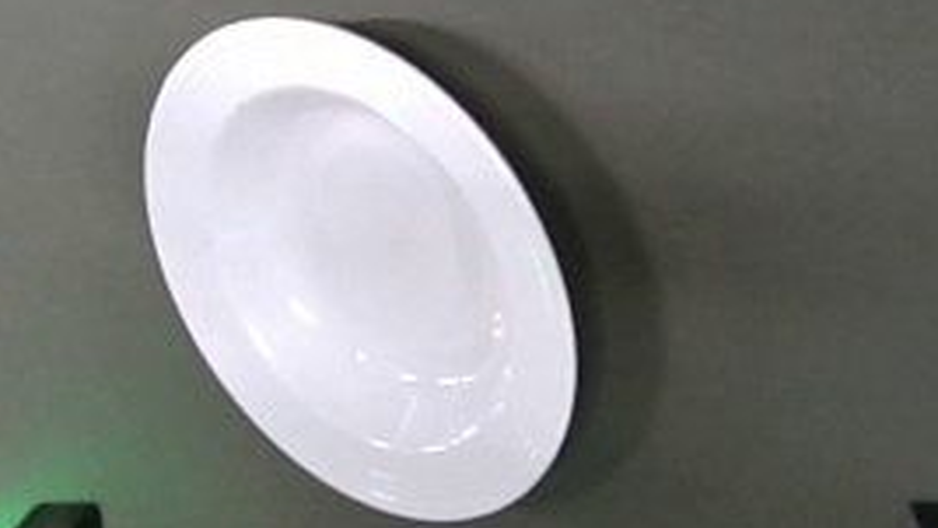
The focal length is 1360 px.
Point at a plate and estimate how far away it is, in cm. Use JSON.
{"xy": [358, 260], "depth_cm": 57.0}
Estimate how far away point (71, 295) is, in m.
0.716
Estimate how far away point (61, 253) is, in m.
0.706
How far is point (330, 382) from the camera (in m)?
0.589
